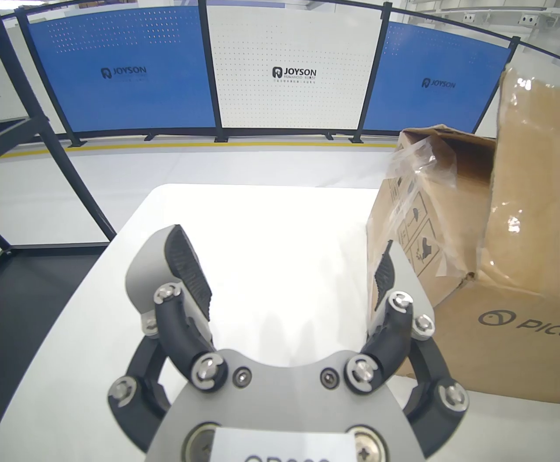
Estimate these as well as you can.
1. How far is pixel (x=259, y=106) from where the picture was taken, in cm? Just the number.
191.9
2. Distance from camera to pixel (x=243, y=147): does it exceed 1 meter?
yes
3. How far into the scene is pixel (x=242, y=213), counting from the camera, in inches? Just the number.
15.0
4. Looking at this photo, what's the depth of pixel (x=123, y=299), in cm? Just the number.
24.8
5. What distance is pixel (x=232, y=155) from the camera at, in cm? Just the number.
187.4
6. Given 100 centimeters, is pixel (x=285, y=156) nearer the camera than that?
no
